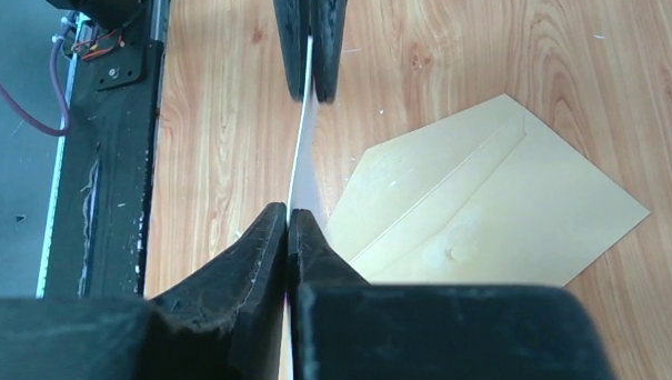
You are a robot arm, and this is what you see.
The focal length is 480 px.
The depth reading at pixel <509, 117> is 37.3 centimeters.
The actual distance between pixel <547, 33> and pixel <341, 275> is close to 36.2 centimeters.
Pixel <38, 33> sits 59.3 centimeters from the camera.
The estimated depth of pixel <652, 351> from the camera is 31.3 centimeters.
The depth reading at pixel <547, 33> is 38.1 centimeters.
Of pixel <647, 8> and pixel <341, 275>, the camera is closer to pixel <341, 275>.
